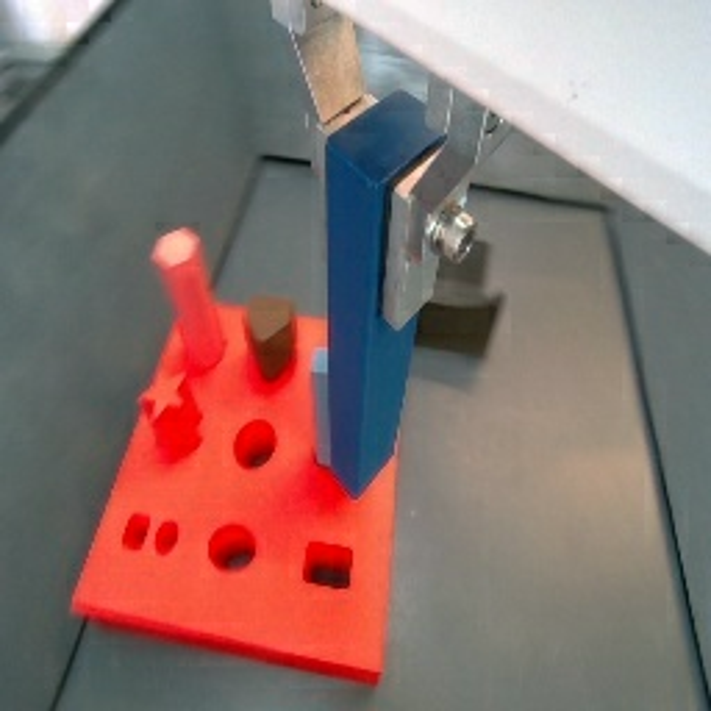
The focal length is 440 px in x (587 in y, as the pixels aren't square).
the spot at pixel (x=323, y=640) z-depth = 31 cm
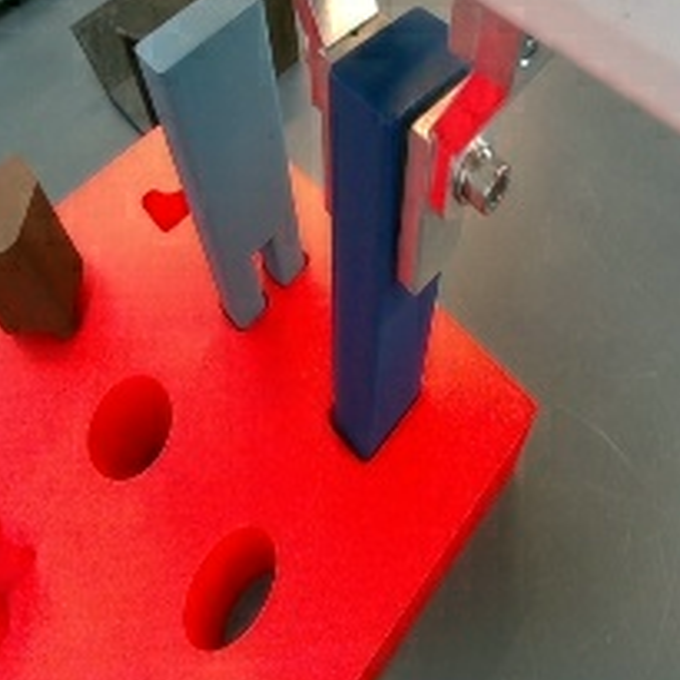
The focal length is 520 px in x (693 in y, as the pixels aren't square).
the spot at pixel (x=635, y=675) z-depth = 21 cm
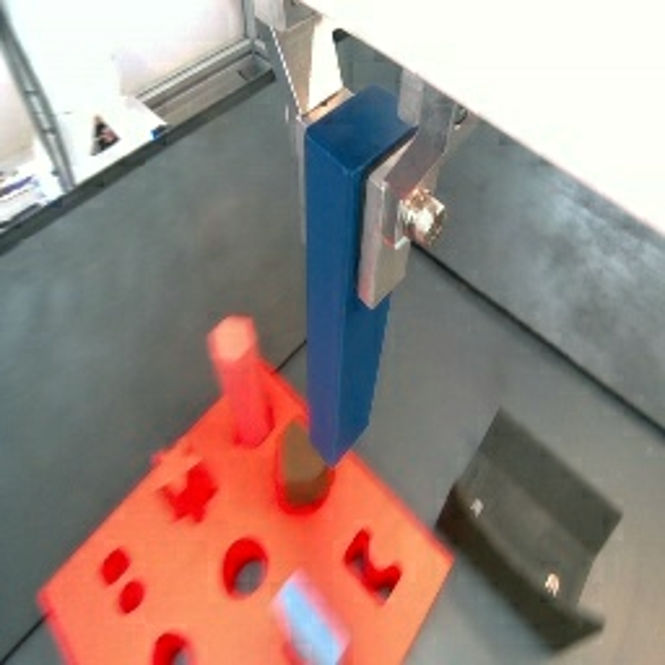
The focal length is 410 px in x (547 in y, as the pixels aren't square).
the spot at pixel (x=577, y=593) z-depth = 35 cm
